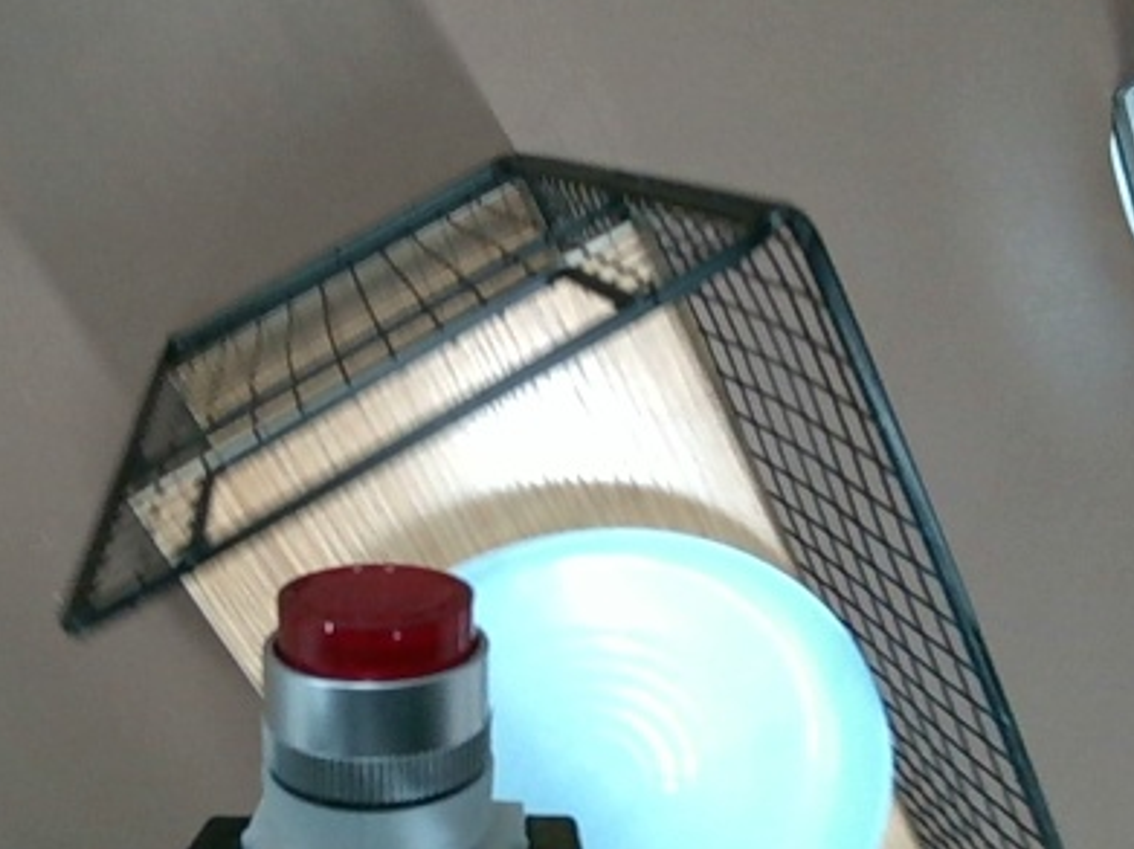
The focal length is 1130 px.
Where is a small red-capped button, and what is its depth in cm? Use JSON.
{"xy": [372, 618], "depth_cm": 13.4}
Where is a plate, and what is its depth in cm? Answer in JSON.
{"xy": [688, 705], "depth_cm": 33.3}
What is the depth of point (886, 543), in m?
0.25
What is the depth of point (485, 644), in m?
0.14
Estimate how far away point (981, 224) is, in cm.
47.2
